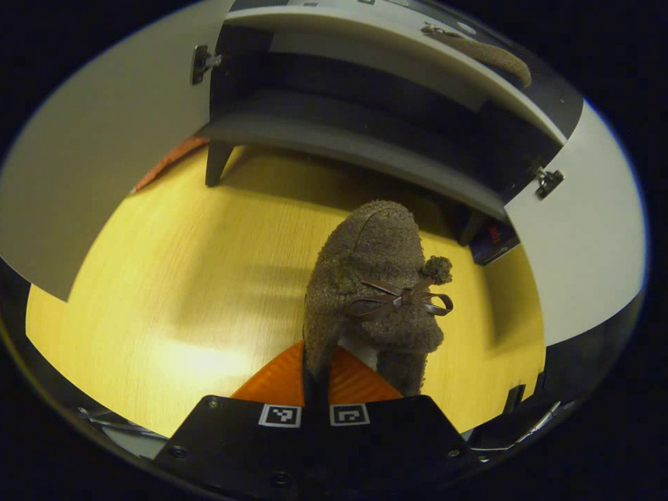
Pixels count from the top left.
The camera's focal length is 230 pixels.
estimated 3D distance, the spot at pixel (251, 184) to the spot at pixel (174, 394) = 317 mm
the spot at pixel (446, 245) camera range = 331 mm
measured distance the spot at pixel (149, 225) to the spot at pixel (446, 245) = 434 mm
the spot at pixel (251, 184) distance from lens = 291 mm
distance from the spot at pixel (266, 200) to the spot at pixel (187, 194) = 115 mm
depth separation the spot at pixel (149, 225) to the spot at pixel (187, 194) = 42 mm
